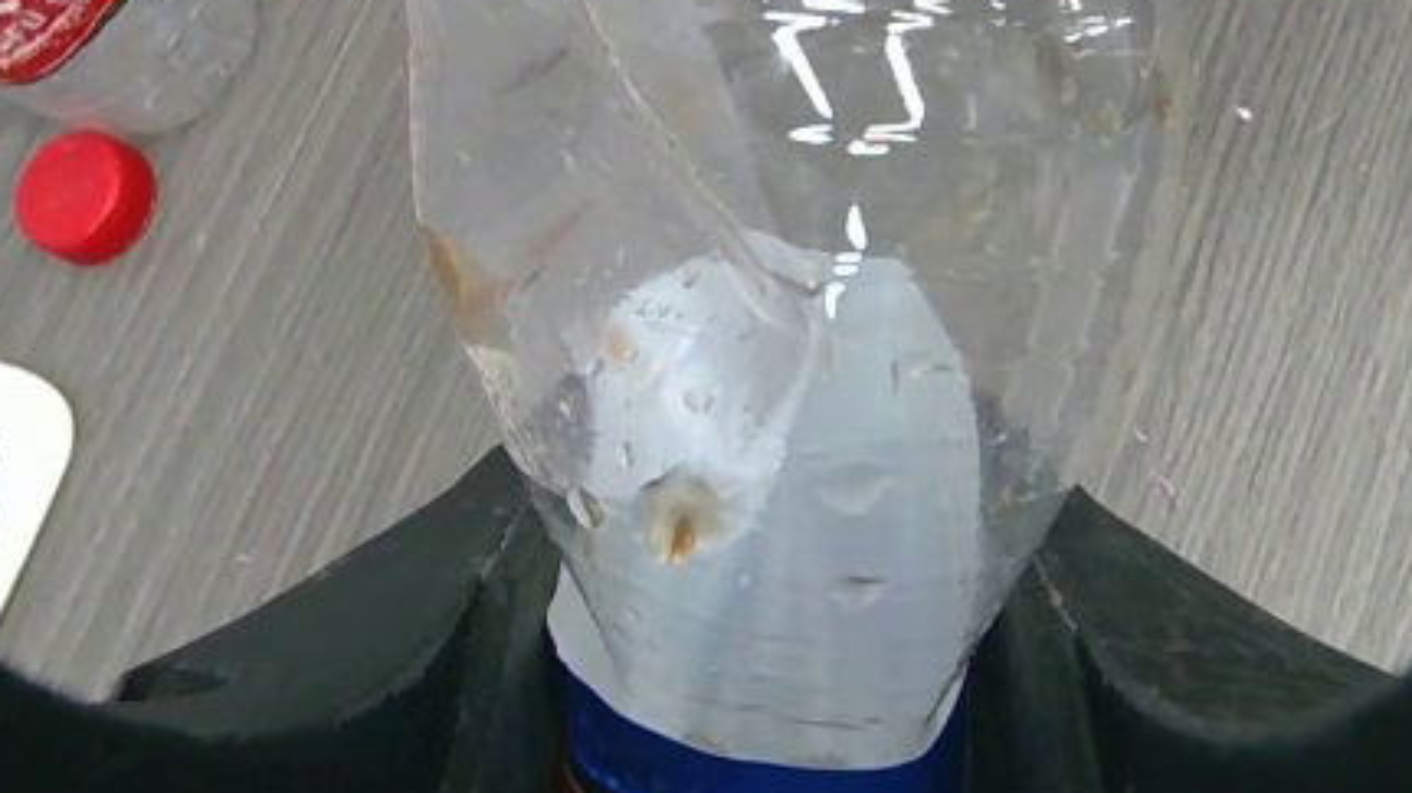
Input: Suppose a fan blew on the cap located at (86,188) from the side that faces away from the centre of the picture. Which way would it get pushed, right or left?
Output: right
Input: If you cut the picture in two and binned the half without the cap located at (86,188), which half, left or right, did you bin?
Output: right
